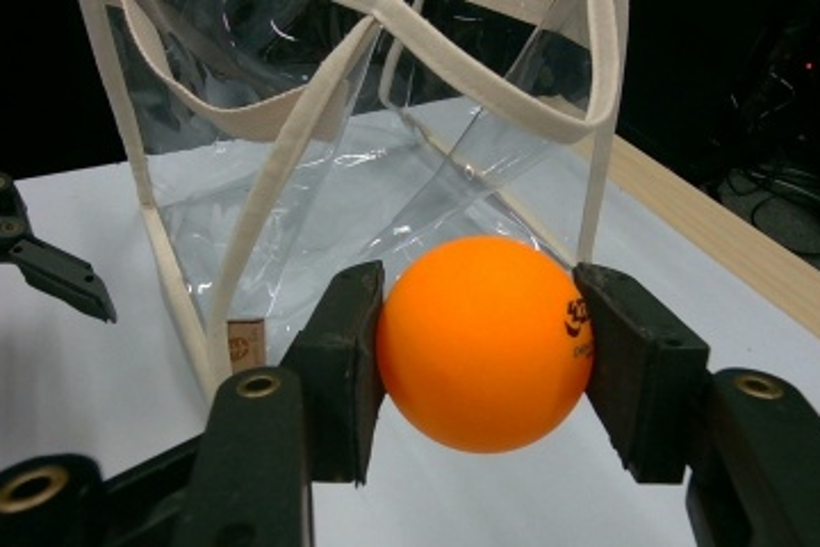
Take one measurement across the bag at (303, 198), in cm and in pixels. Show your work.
True size ~ 31.8 cm
Edges: (140, 198), (600, 198)
Size in the image = 600 - 140 = 460 px
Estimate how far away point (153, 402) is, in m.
0.258
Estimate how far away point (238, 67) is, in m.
0.327
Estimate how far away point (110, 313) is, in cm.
20.0
